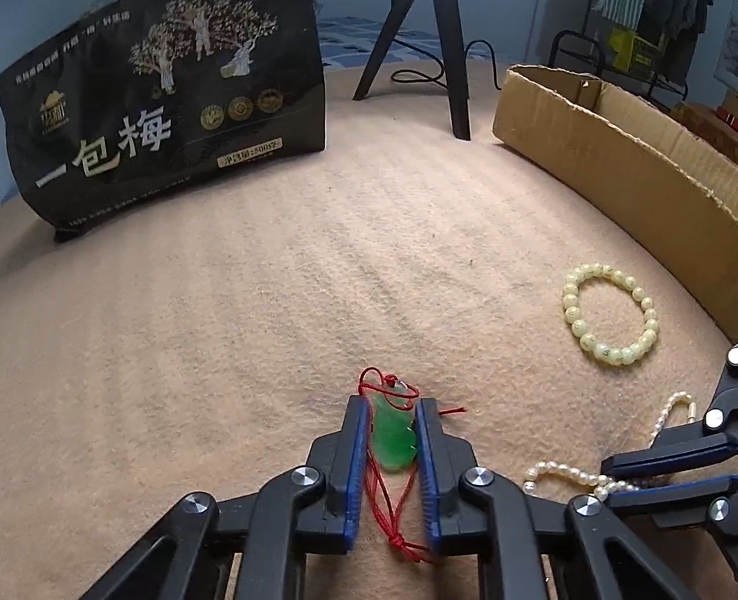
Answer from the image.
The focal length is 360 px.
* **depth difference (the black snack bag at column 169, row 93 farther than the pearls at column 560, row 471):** 7.4 centimetres.
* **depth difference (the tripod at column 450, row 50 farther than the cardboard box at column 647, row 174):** 8.9 centimetres.
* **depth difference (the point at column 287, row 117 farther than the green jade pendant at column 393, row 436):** 10.1 centimetres.
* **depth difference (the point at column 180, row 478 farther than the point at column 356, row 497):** 2.9 centimetres.
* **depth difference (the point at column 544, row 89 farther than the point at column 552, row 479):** 8.4 centimetres.
